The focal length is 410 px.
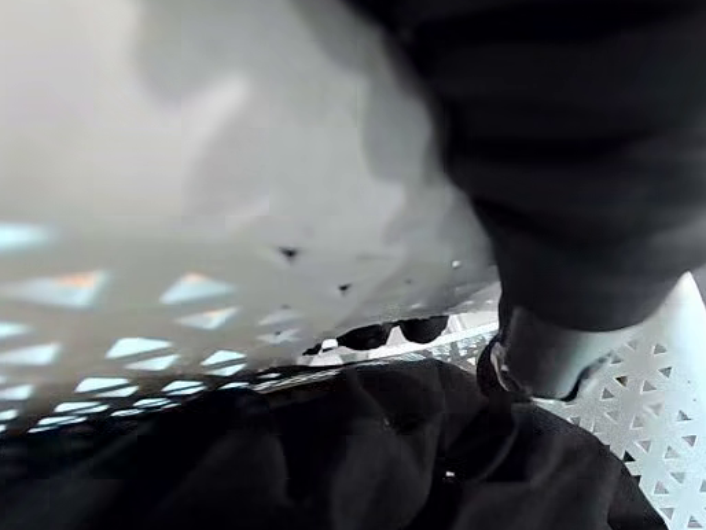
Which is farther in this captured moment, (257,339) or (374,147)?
(257,339)

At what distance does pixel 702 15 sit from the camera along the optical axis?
1.31 inches

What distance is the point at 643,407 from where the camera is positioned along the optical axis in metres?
0.197

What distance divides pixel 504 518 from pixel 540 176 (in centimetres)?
8.5

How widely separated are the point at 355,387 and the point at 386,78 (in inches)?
3.57

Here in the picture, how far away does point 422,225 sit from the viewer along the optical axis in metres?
0.066

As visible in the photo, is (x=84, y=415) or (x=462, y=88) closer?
(x=462, y=88)

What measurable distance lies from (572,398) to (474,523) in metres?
0.036

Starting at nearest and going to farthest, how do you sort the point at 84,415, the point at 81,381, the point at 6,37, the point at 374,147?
the point at 6,37 < the point at 374,147 < the point at 81,381 < the point at 84,415

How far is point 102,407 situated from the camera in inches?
3.84

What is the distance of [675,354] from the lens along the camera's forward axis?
189mm

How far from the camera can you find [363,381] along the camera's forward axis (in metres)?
0.132

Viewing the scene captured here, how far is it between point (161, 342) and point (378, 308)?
0.140 feet

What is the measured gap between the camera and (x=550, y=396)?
0.084m

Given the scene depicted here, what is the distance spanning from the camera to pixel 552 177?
48mm

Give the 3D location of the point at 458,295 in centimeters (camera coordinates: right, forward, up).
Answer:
(2.5, 9.9, -0.8)

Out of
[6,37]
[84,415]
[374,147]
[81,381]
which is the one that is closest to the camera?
[6,37]

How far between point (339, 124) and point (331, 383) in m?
0.091

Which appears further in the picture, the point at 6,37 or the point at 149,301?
the point at 149,301

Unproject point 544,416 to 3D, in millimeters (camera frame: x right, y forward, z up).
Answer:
(60, 125, -47)

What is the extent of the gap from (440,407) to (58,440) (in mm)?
101

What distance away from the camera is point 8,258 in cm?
4.5

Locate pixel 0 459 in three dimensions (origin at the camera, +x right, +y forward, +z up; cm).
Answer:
(-7.6, 8.9, -4.2)
